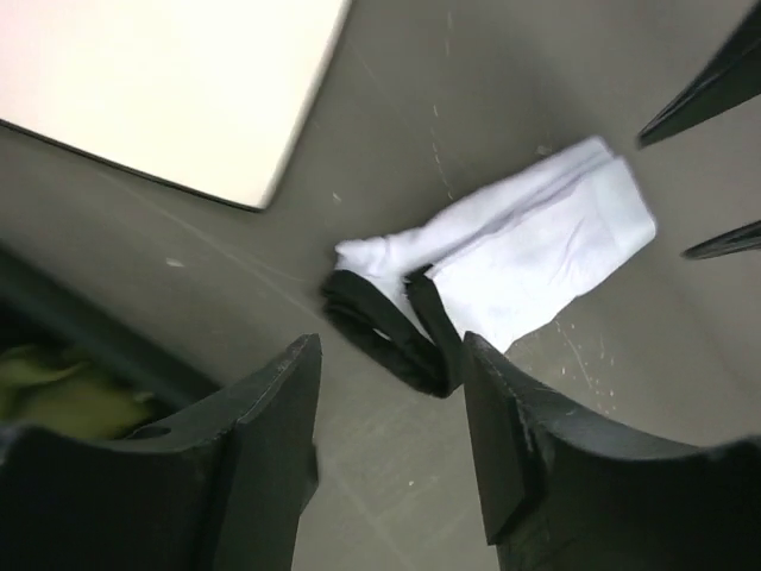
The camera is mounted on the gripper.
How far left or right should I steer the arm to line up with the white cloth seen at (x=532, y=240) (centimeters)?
Right: 9.5 centimeters

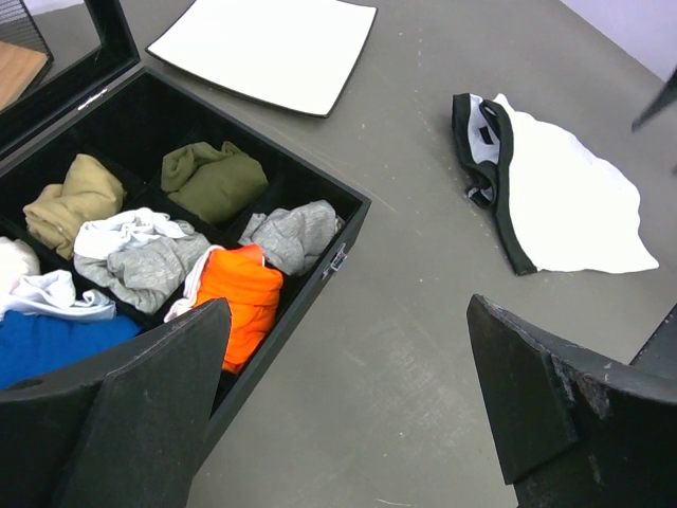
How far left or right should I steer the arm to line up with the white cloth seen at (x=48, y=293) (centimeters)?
Left: 20.1 centimeters

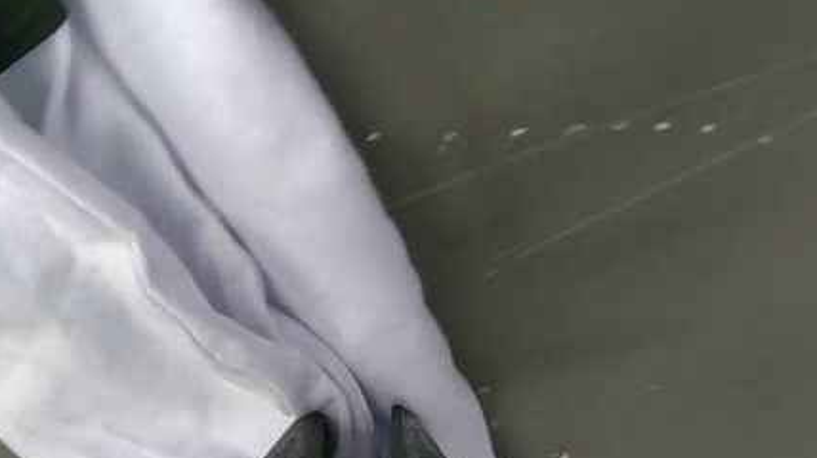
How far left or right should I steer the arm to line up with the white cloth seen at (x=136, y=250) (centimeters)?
Left: 3.5 centimeters

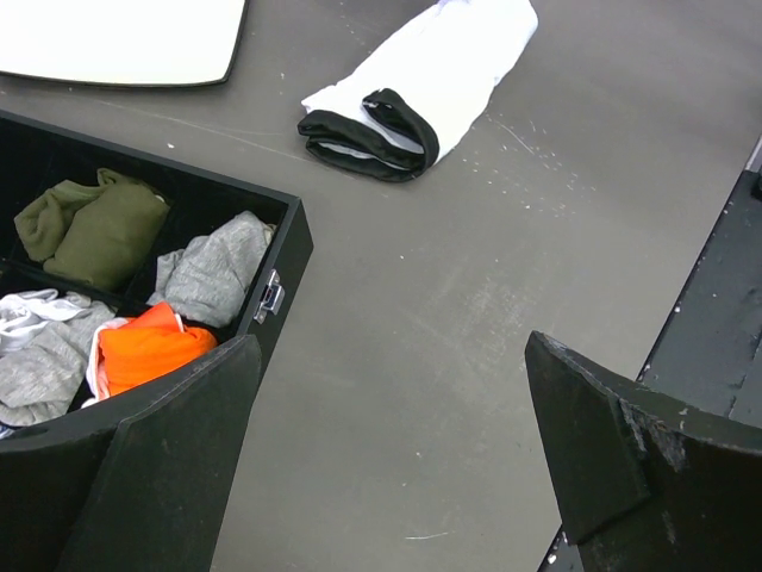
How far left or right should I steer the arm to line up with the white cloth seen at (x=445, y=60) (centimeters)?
Right: 4.5 centimeters

